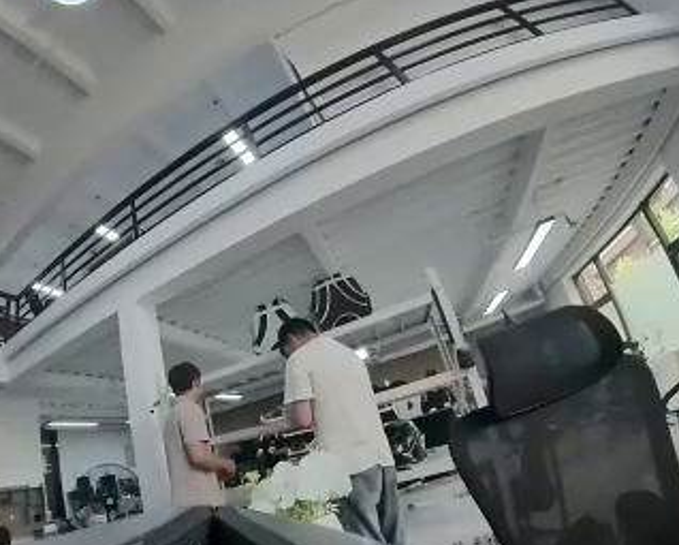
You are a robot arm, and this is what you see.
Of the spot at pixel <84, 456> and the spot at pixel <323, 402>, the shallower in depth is the spot at pixel <323, 402>.
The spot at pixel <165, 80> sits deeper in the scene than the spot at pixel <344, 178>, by 1.4 m.
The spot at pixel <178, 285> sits 2.2 m from the camera.
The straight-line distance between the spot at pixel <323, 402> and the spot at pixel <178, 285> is 1.5 m.
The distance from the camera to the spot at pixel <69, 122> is 3.9 m.
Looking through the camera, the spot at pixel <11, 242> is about 3.6 m away.
